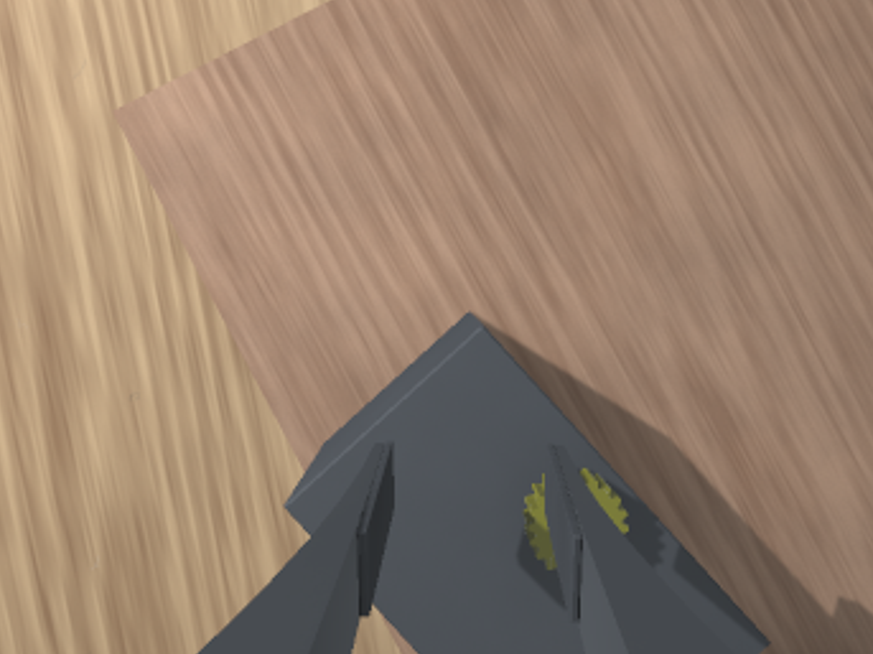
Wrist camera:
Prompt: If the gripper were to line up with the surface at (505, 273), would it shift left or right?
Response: right

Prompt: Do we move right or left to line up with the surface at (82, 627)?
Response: left

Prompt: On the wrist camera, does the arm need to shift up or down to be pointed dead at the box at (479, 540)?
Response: down

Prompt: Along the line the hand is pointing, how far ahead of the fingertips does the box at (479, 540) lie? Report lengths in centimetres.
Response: 2.6 cm

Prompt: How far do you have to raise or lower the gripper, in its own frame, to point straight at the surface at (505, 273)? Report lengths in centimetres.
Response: 3.3 cm up

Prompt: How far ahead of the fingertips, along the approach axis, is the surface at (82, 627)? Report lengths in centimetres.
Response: 7.1 cm

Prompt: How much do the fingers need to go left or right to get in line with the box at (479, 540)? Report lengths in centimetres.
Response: 0.3 cm to the right

